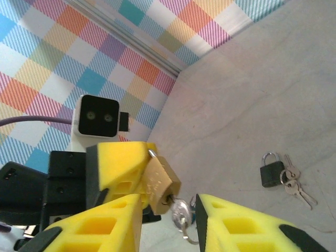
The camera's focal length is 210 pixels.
Q: Before I do anything, I need to know how wide the lock near (271, 175) is.
A) 1.7 centimetres B) 3.1 centimetres C) 0.9 centimetres
A: B
Q: I'd like to know which is nearer the camera: the lock near (271, 175) or the silver key near (180, 212).
A) the lock B) the silver key
A: B
Q: Distance of the lock near (271, 175) relative to the silver key near (180, 212)?
A) 21.5 centimetres B) 10.4 centimetres C) 44.6 centimetres
A: A
